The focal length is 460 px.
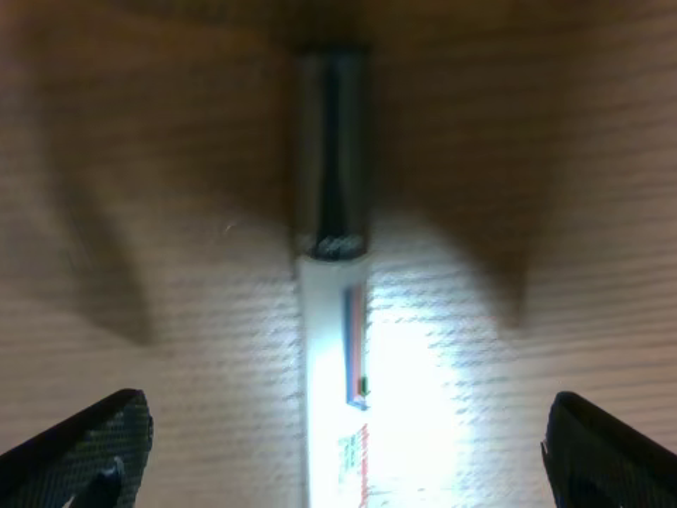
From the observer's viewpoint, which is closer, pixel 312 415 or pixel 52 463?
pixel 52 463

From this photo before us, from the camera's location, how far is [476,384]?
0.374ft

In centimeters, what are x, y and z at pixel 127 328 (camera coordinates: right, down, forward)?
(-4.9, 1.7, 10.5)

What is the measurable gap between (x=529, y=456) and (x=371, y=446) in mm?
44

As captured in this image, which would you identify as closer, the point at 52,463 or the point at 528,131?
the point at 52,463

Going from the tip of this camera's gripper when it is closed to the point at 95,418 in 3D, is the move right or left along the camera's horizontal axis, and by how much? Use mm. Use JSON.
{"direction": "left", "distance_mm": 41}

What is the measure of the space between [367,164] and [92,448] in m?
0.070

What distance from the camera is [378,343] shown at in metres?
0.109

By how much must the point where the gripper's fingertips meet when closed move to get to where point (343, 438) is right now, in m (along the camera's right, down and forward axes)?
(0.001, 0.007, 0.005)

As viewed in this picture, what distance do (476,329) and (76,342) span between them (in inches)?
3.68

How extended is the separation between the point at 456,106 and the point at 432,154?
10mm

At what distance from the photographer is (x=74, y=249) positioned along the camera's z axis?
9.8cm

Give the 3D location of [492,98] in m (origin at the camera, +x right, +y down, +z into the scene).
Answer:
(0.030, -0.030, 0.089)

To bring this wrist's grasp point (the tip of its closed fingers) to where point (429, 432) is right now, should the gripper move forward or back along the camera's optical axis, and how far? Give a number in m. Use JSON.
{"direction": "forward", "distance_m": 0.024}

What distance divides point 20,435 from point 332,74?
0.385ft

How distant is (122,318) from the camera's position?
4.11 inches

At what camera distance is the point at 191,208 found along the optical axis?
9.5 centimetres

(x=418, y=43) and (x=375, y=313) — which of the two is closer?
(x=418, y=43)

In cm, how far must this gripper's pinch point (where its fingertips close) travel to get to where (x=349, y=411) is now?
0.4

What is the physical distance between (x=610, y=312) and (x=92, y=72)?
0.122m

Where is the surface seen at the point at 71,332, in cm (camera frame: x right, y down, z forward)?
(-6.2, 1.8, 10.5)

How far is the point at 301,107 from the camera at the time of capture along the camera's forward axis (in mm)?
85

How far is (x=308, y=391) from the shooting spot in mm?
99

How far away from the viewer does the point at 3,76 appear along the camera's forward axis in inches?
3.34

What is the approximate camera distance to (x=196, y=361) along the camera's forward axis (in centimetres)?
10.9
